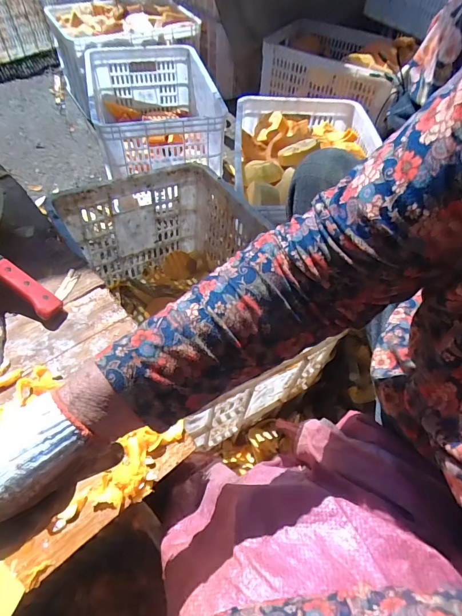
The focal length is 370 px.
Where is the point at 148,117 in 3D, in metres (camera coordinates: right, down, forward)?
(-0.273, -0.630, 1.219)

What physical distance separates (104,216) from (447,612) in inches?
29.91

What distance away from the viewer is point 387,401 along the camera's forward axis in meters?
0.375

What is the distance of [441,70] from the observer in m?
0.756

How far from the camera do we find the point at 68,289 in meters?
0.506

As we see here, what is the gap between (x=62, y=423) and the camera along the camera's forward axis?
0.228 m

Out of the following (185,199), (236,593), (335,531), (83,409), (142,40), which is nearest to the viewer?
(83,409)

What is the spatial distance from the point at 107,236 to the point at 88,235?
43 millimetres

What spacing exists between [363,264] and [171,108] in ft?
4.047

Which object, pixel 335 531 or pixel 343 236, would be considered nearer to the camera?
pixel 343 236

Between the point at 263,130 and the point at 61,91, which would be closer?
the point at 263,130

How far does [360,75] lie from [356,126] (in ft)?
0.977

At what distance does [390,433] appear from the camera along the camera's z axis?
38.1 centimetres

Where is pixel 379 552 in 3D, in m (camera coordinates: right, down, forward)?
(0.121, 0.200, 0.301)

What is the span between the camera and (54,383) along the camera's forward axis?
1.358 ft

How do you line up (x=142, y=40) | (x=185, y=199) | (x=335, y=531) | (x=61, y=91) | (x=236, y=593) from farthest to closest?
(x=61, y=91), (x=142, y=40), (x=185, y=199), (x=335, y=531), (x=236, y=593)

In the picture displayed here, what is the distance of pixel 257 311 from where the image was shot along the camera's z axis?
275mm

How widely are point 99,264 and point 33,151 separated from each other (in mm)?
641

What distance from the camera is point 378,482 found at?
351 mm

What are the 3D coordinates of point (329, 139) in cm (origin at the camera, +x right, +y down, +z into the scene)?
(25.0, -42.9, 93.9)

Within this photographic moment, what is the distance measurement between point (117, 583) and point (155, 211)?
0.672m

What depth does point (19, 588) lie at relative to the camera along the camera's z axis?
30.5cm

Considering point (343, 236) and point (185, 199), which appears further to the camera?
point (185, 199)
